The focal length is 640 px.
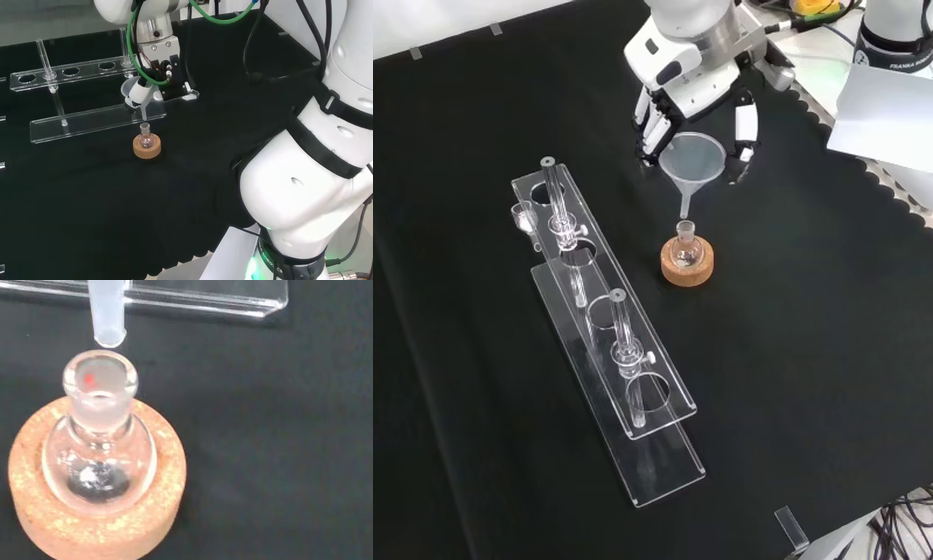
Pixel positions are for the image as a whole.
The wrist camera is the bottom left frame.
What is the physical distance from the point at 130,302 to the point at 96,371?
0.473 feet

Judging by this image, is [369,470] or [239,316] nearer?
[369,470]

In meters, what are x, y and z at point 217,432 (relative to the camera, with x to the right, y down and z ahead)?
(0.016, 0.007, 0.330)

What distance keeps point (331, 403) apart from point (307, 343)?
4.2 cm

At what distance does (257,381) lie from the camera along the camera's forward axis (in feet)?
1.155

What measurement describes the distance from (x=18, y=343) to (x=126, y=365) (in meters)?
0.129

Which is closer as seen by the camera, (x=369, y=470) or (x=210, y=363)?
(x=369, y=470)

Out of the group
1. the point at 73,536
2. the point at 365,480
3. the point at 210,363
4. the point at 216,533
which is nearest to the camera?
the point at 73,536

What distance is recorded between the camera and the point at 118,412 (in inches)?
9.25

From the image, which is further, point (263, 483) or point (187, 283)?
point (187, 283)

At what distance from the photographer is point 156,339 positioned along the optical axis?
0.358 m

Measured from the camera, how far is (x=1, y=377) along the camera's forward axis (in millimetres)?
329

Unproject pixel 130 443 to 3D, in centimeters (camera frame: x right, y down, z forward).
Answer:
(-2.3, 1.0, 26.0)

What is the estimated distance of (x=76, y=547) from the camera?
262 mm

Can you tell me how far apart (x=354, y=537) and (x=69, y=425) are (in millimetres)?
150

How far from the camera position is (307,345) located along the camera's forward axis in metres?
0.371

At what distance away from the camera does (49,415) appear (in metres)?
0.287

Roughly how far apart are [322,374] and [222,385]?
5.8 centimetres

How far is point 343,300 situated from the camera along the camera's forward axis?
394 mm

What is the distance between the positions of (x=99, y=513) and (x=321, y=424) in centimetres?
13.7

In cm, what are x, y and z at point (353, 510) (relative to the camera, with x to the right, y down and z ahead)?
(8.2, 4.5, 31.7)

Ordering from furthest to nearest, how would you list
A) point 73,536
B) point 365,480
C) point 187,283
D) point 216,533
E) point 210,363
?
1. point 187,283
2. point 210,363
3. point 365,480
4. point 216,533
5. point 73,536

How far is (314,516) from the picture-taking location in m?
0.312
